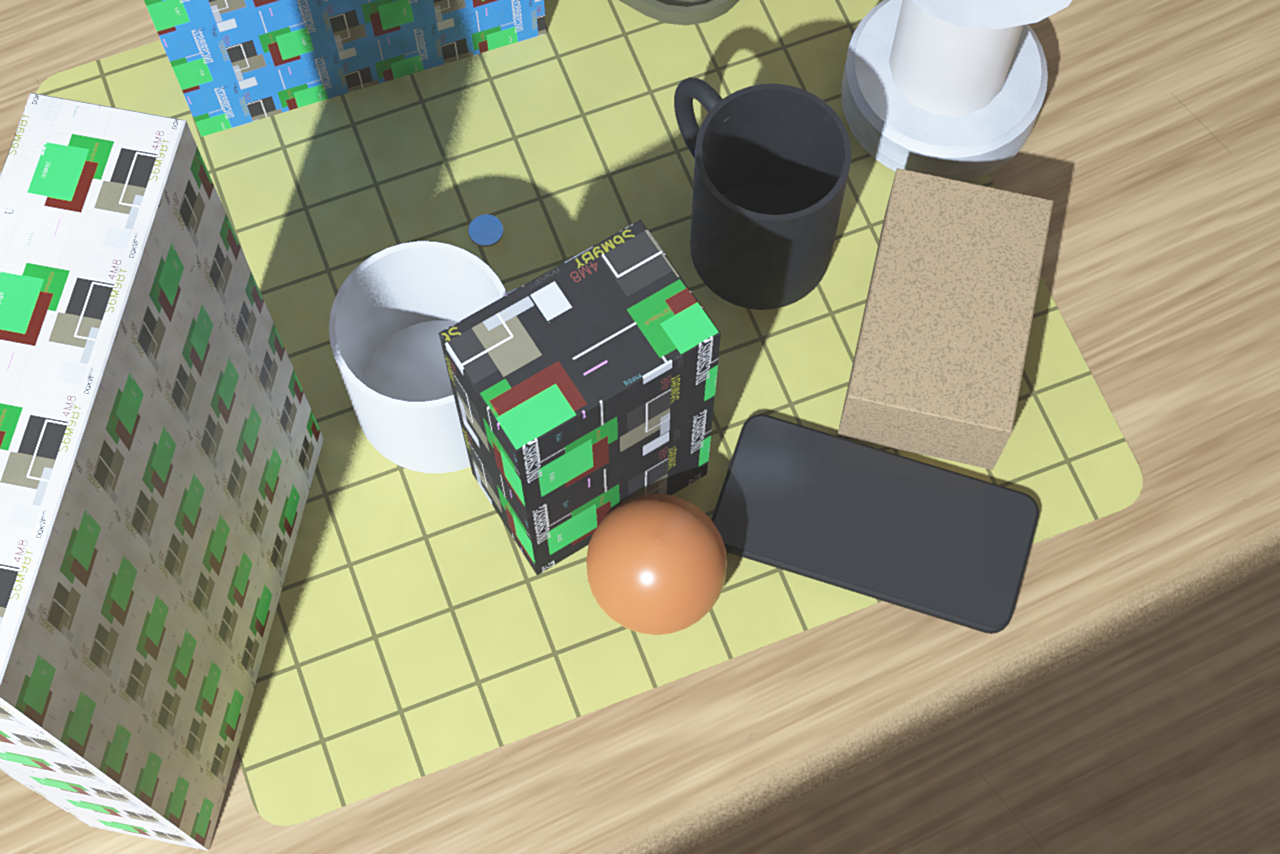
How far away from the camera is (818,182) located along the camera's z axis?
974 millimetres

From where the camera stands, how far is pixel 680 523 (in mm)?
875

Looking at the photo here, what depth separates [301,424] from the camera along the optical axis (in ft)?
2.975

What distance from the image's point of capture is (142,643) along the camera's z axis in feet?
2.383

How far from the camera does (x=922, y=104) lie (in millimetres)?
983

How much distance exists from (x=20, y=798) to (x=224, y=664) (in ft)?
0.435

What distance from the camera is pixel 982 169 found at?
3.282 feet

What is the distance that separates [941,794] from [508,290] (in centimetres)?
33.6

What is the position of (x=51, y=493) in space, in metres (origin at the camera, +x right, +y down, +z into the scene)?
(-0.190, 0.022, 0.614)

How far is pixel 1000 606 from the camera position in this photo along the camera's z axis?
918 millimetres

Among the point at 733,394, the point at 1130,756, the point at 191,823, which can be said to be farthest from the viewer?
the point at 733,394

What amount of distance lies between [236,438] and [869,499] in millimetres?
316

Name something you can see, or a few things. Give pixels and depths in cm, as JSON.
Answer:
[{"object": "box", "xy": [135, 472], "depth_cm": 68.2}, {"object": "coin", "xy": [485, 230], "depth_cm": 99.8}]

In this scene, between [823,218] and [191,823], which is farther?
[823,218]

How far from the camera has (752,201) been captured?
1.002 metres

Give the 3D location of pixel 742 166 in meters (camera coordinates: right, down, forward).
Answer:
(0.053, -0.135, 0.985)

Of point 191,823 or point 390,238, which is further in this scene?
point 390,238

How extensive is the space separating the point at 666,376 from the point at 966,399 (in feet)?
0.603
